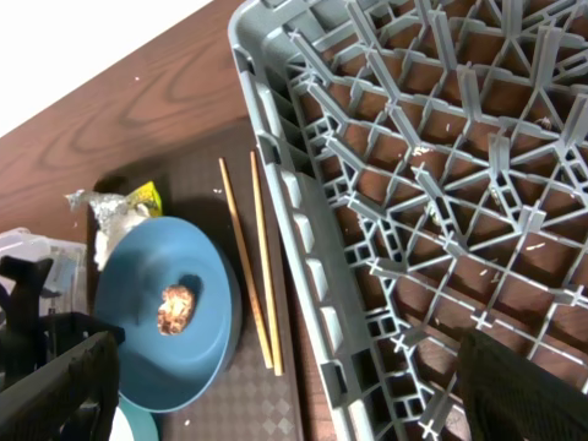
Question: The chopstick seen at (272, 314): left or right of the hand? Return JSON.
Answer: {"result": "left"}

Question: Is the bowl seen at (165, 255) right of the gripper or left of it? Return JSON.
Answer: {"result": "left"}

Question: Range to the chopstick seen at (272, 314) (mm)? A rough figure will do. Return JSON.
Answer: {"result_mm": 403}

